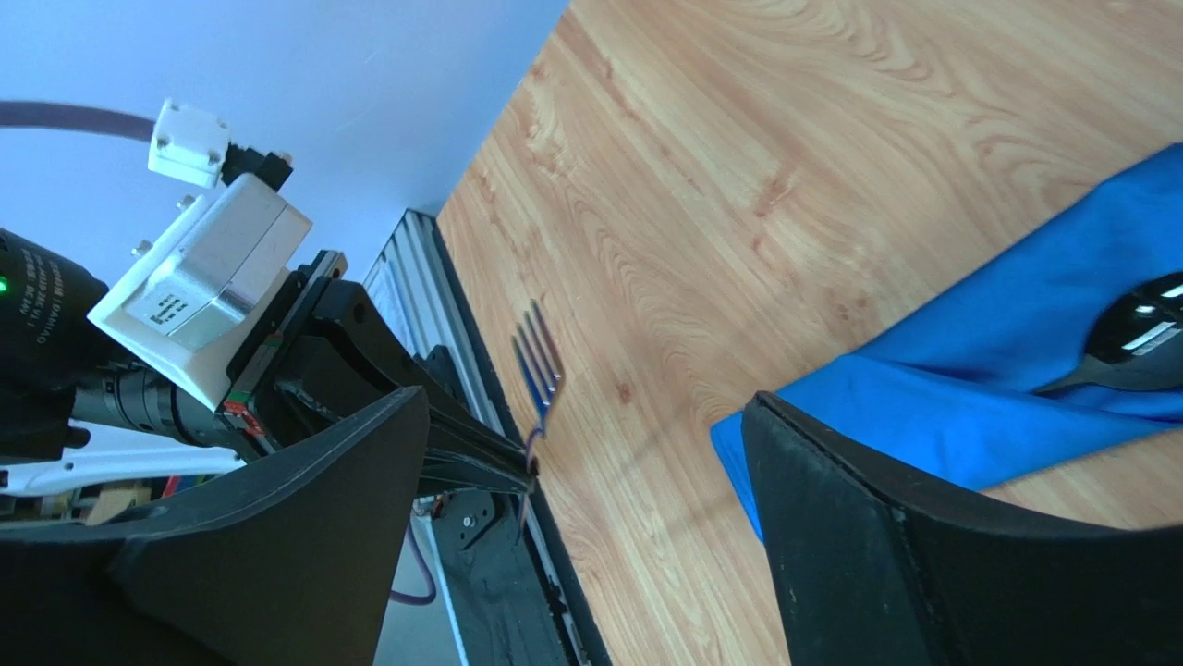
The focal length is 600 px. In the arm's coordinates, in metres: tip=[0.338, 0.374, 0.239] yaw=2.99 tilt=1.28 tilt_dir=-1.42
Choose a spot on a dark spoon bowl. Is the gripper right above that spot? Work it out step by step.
Dark spoon bowl: pixel (1146, 329)
Going straight down, the gripper lands at: (889, 447)
Error right in the image ≈ 0.105 m
Error up in the image ≈ 0.037 m
Image right, in the arm's axes = (cos(yaw), sin(yaw)) = (cos(2.99), sin(2.99)) = (-0.989, 0.151)
Image up, in the arm's axes = (-sin(yaw), cos(yaw)) = (-0.151, -0.989)
Move = error right × image right + error up × image up = 0.105 × (-0.989, 0.151) + 0.037 × (-0.151, -0.989) = (-0.109, -0.021) m
Target = tip + move = (0.338, 0.374) + (-0.109, -0.021) = (0.229, 0.353) m
Length of the move = √((-0.109)² + (-0.021)²) = 0.111 m
Lined up (within 0.02 m)? 0.111 ≥ 0.02, so no
